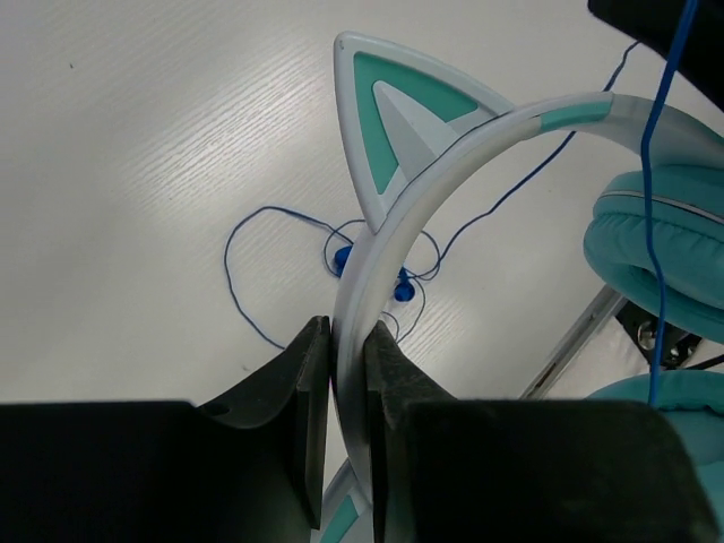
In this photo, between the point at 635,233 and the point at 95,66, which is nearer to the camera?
the point at 635,233

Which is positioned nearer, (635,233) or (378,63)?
(378,63)

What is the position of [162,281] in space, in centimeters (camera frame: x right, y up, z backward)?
(-14.3, -0.2, -31.0)

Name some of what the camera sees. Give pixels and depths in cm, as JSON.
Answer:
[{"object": "teal headphones", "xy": [640, 249], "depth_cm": 14.3}]

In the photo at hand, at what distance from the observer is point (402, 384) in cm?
8.9

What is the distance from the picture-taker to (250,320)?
1.081 feet

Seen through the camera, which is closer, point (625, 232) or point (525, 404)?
point (525, 404)

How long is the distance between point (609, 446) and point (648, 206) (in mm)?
132

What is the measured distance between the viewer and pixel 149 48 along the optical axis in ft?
1.03

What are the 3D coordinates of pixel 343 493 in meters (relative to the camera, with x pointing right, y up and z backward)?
(-0.007, -0.071, -0.144)

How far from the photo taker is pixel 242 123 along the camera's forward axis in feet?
1.09

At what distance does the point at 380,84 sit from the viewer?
0.12 metres

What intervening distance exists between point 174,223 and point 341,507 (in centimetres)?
24.3

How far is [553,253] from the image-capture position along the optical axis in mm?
426

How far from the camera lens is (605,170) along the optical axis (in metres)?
0.45

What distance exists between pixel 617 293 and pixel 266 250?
1.141 feet

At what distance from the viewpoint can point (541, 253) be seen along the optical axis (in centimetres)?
42.2

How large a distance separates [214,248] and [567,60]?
0.39 meters
